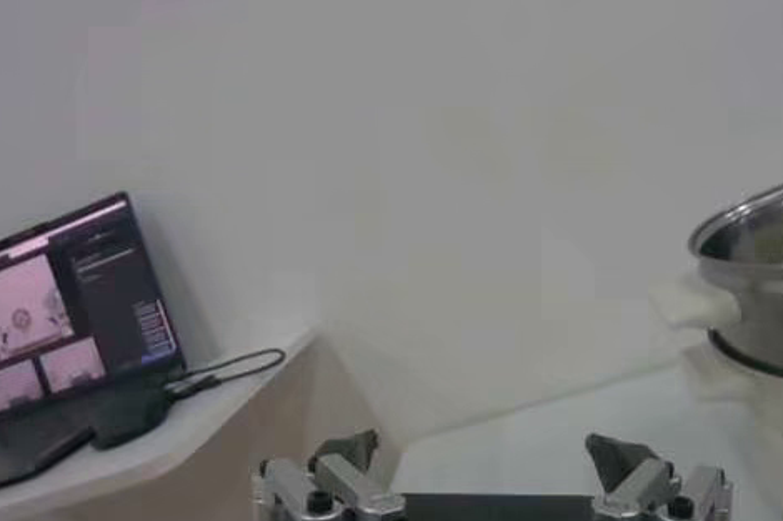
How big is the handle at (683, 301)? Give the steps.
Physical span ~ 6.0 cm
Endpoints: (650, 301), (737, 301)
Apparent span = 737 - 650 = 87 px
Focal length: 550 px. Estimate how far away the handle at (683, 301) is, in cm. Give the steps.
Distance = focal length * physical span / apparent span = 550 * 6.0 / 87 = 37.9 cm
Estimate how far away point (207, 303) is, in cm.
75.7
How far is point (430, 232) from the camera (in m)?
0.70
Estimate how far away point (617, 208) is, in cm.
67.2
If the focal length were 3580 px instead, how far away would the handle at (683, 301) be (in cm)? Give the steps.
Distance = focal length * physical span / apparent span = 3580 * 6.0 / 87 = 246.9 cm
